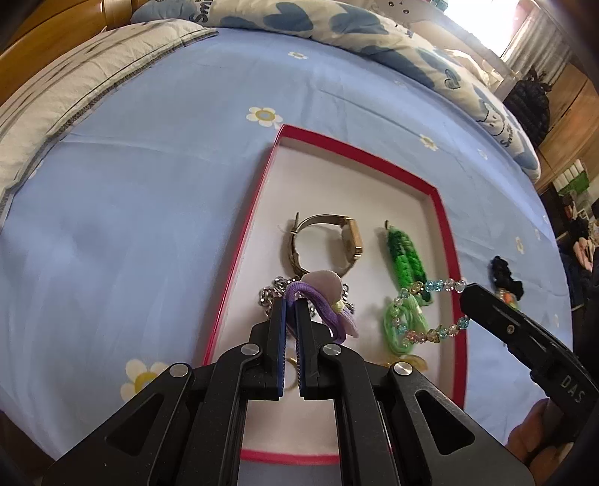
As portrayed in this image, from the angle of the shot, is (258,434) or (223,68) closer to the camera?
(258,434)

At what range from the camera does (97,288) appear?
126mm

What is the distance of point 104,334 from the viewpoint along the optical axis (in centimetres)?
11.3

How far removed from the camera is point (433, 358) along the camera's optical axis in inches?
6.59

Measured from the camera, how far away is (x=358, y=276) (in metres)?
0.19

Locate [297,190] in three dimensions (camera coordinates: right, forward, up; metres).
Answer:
(0.008, 0.216, 0.054)

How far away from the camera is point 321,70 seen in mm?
384

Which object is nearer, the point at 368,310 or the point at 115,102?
the point at 368,310

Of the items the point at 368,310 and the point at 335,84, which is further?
the point at 335,84

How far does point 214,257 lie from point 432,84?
861 mm

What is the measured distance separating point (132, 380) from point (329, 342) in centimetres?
12.9

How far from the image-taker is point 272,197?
8.05 inches

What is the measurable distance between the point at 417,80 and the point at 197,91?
0.71 meters

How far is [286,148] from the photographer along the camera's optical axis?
241 mm

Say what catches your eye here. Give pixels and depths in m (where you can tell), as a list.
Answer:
- gold watch [330,243]: 0.197 m
- purple hair tie [330,303]
- dark green braided band [406,254]
- red-rimmed white tray [439,210]: 0.239 m
- light green tie [403,329]
- silver chain [271,295]

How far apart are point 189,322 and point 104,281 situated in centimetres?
7.6

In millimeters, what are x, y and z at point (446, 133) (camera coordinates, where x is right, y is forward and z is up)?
(386, 420, 277)

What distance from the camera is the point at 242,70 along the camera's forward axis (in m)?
0.31
